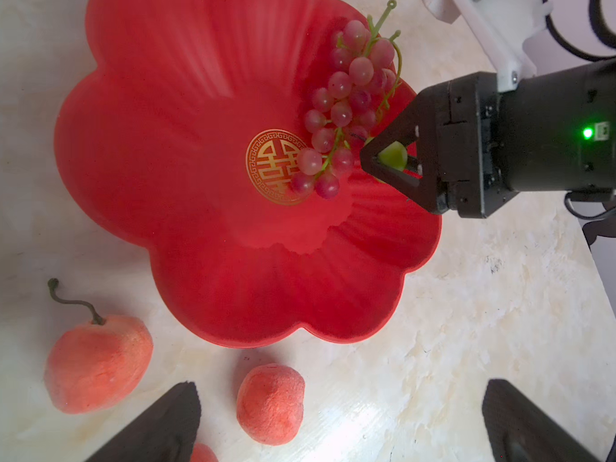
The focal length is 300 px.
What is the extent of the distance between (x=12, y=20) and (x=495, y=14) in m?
0.274

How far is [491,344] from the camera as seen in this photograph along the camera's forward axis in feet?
1.027

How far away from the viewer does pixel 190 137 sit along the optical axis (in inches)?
8.50

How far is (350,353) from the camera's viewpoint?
24.1 centimetres

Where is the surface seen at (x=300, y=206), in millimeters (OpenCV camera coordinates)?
(-5, -19, 245)

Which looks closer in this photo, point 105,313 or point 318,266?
point 105,313

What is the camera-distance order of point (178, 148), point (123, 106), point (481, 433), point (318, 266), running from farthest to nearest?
point (481, 433)
point (318, 266)
point (178, 148)
point (123, 106)

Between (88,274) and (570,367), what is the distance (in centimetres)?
53.0

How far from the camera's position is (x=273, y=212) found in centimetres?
23.5

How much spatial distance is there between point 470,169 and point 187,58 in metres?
0.190

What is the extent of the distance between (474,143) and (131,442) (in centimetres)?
15.8

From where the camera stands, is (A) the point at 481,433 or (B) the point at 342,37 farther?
(A) the point at 481,433

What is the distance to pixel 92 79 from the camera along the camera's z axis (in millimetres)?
155

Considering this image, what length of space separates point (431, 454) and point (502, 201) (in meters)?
0.221

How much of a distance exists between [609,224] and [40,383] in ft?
2.436

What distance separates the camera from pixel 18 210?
0.177m

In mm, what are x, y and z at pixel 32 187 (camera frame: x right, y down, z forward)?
(-149, -23, 182)

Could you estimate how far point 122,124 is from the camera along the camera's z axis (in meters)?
0.169

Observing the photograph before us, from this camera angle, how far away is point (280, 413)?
0.173 metres

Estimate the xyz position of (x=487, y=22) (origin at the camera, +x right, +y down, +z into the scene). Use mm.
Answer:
(94, -102, 147)

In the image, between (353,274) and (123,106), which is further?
(353,274)

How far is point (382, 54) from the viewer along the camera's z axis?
0.735ft

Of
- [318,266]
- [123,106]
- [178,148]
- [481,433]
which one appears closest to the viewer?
[123,106]
